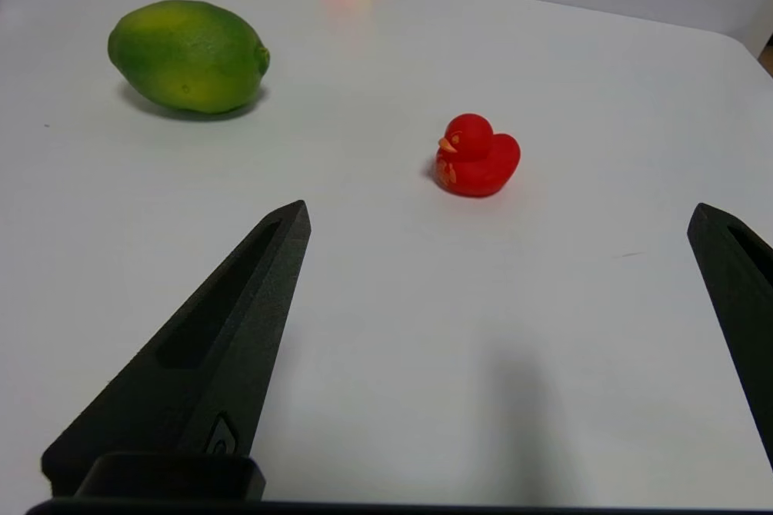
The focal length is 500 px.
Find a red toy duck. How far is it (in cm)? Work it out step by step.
Pixel: (478, 154)
Edge pixels: (442, 138), (506, 181)
Apparent span = √((506 − 442)² + (181 − 138)²) = 77 px
True span ≈ 4.3 cm
Depth = focal length × true span / apparent span = 500 × 4.3 / 77 = 27.9 cm
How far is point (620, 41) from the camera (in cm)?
53.1
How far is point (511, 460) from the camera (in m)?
0.177
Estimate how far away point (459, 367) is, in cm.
20.3
